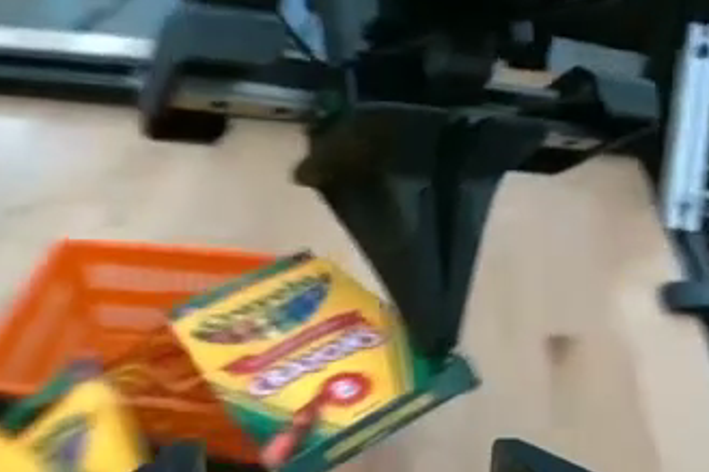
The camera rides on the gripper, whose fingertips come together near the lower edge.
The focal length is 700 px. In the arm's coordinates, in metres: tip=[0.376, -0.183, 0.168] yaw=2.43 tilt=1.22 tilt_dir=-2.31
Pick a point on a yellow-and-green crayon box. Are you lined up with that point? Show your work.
Yellow-and-green crayon box: at (298, 352)
Where the gripper would land if lowered straight down: below the picture
Offset right in the picture ≈ 0.000 m
Offset up in the picture ≈ 0.109 m
Picture right, in the arm's axes = (cos(yaw), sin(yaw)) = (cos(2.43), sin(2.43)) = (-0.757, 0.653)
Picture up, in the arm's axes = (-sin(yaw), cos(yaw)) = (-0.653, -0.757)
Move = offset right × picture right + offset up × picture up = 0.000 × (-0.757, 0.653) + 0.109 × (-0.653, -0.757) = (-0.071, -0.083) m
Target = tip + move = (0.376, -0.183) + (-0.071, -0.083) = (0.305, -0.266) m
Length of the move = √((-0.071)² + (-0.083)²) = 0.109 m
Lined up (within 0.02 m)? 0.109 ≥ 0.02, so no
